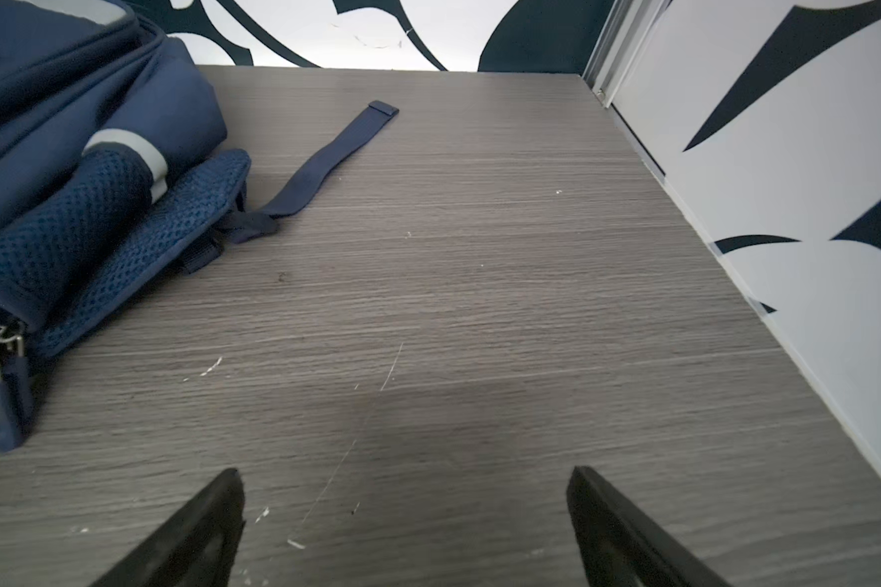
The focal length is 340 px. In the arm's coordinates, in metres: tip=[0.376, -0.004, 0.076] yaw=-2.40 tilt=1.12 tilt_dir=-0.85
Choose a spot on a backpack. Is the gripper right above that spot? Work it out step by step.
Backpack: pixel (56, 147)
Spot straight below the gripper: (415, 511)
Gap right in the picture ≈ -0.183 m
Gap up in the picture ≈ 0.136 m
Picture right, in the arm's axes = (cos(yaw), sin(yaw)) = (cos(-2.40), sin(-2.40)) = (-0.737, -0.675)
Picture up, in the arm's axes = (-sin(yaw), cos(yaw)) = (0.675, -0.737)
Move = gap right × picture right + gap up × picture up = -0.183 × (-0.737, -0.675) + 0.136 × (0.675, -0.737) = (0.227, 0.023) m
New position = tip + move = (0.376, -0.004) + (0.227, 0.023) = (0.603, 0.019) m
Length of the move = √(0.227² + 0.023²) = 0.228 m
Lined up (within 0.02 m)? 0.228 ≥ 0.02, so no
